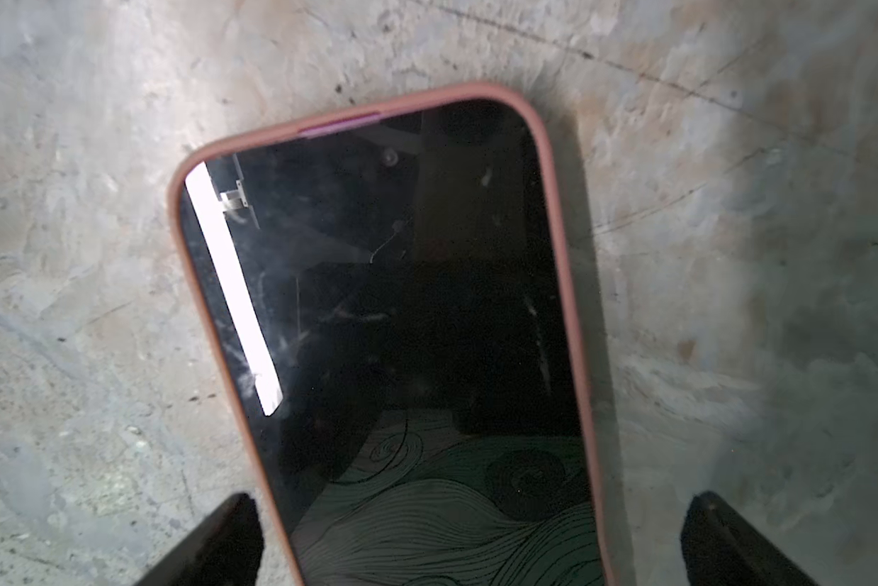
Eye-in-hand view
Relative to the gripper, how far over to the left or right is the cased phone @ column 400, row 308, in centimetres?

Left by 1.2 centimetres.

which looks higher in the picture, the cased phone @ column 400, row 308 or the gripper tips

The cased phone @ column 400, row 308.

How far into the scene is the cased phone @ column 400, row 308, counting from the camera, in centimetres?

9.8 centimetres.

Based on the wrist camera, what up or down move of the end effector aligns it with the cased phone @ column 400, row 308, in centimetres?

Up by 3.3 centimetres.

